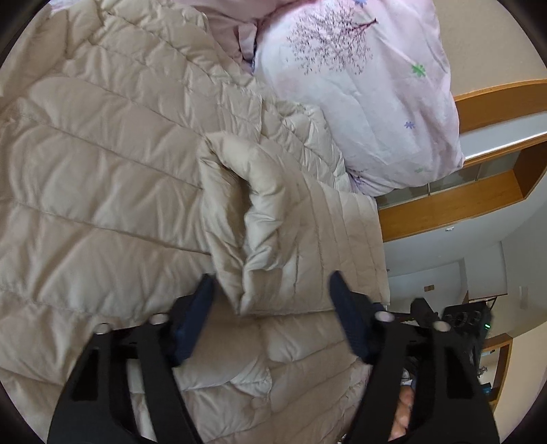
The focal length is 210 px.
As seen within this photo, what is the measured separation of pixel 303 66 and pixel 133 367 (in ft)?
1.162

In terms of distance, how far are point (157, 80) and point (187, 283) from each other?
14.6 cm

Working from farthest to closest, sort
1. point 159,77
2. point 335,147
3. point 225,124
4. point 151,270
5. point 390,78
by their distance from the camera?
point 335,147
point 390,78
point 225,124
point 159,77
point 151,270

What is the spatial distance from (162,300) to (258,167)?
9.0 cm

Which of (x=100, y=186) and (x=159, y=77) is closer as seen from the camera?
(x=100, y=186)

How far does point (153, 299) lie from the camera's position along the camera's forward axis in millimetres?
89

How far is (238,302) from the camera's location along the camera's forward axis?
0.112 metres

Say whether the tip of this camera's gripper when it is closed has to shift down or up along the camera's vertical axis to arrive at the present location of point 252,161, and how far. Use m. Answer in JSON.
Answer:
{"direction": "up", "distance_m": 0.069}

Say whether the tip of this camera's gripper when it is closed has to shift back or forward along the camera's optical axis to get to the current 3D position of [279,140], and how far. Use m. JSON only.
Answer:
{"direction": "forward", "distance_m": 0.090}

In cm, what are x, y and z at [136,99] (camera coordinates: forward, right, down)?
(10.0, -9.1, -8.2)

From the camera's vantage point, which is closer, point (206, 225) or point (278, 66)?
point (206, 225)

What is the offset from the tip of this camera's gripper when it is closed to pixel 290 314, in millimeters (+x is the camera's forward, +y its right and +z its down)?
(30, 14, 41)

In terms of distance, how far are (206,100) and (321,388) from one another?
0.969 ft

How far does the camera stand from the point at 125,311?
0.248 ft

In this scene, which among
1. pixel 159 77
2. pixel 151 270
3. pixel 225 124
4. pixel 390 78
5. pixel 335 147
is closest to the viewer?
pixel 151 270

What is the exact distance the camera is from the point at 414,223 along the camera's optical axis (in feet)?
4.757

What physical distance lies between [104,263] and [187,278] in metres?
0.048

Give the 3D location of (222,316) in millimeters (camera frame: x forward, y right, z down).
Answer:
(116, -31, 57)

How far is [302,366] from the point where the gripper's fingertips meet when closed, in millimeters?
96

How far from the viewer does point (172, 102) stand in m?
0.124

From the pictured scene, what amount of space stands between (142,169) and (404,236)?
5.988 ft

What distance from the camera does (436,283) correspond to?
3206 mm

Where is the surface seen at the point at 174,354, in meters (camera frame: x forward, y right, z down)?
(0.059, -0.035, 0.048)

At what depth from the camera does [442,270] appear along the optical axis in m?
3.108

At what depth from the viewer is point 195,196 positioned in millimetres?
126

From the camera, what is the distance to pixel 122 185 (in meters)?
0.090

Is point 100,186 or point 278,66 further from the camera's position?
point 278,66
